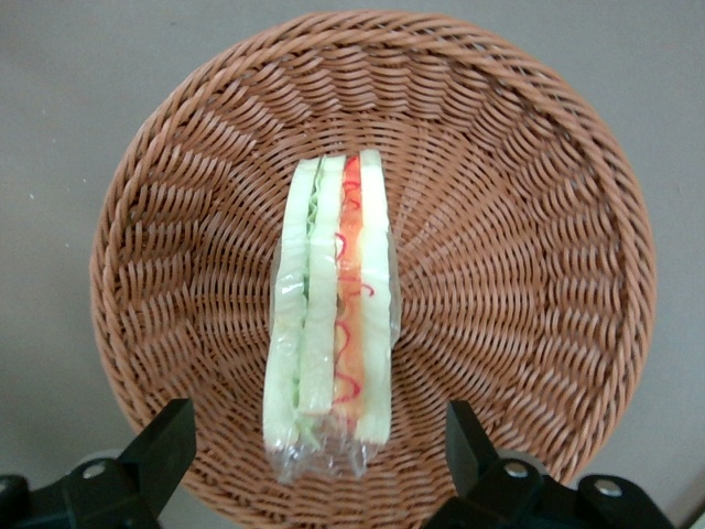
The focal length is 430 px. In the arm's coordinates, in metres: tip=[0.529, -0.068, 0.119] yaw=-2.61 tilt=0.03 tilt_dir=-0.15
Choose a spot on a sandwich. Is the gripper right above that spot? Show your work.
Sandwich: pixel (329, 330)
Going straight down, the gripper lands at: (323, 407)
Error right in the image ≈ 0.003 m
Error up in the image ≈ 0.028 m
Image right, in the arm's axes = (cos(yaw), sin(yaw)) = (cos(-2.61), sin(-2.61)) = (-0.862, -0.507)
Image up, in the arm's axes = (-sin(yaw), cos(yaw)) = (0.507, -0.862)
Move = error right × image right + error up × image up = 0.003 × (-0.862, -0.507) + 0.028 × (0.507, -0.862) = (0.012, -0.026) m
Target = tip + move = (0.529, -0.068) + (0.012, -0.026) = (0.541, -0.094) m
Length of the move = √(0.012² + (-0.026)²) = 0.029 m
Lined up (within 0.02 m)? 0.029 ≥ 0.02, so no
